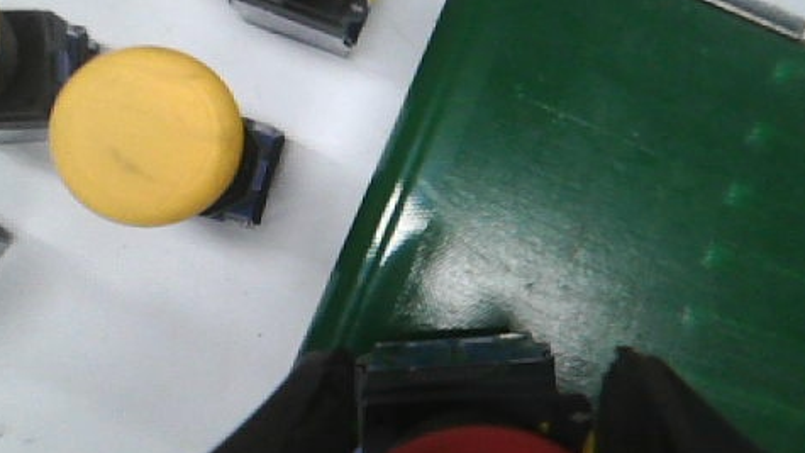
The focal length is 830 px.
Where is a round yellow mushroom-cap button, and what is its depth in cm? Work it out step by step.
Pixel: (144, 126)
Edges: (49, 136), (243, 136)
Span in the image = 243 − 49 = 194 px
Physical span ≈ 3.8 cm
Distance = focal length × physical span / span in the image = 830 × 3.8 / 194 = 16.3 cm
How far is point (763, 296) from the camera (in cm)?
18.9
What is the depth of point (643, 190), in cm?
18.7
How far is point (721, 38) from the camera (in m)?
0.19
